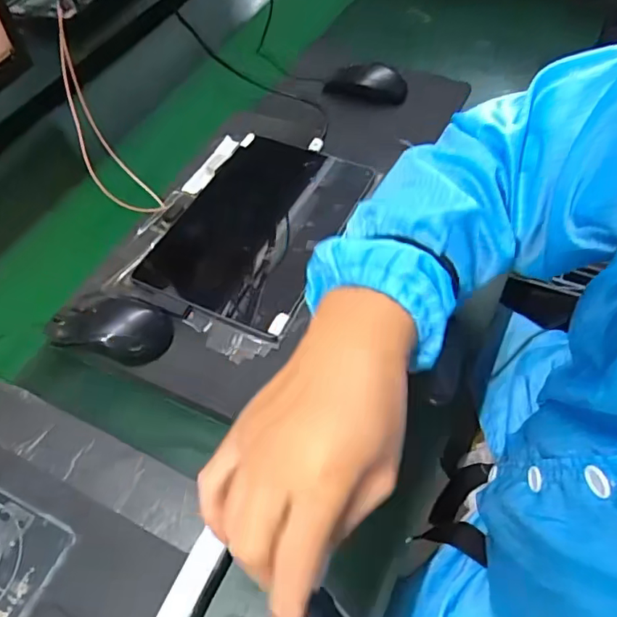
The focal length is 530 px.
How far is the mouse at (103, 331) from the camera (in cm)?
49.9
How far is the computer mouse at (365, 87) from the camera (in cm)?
73.6
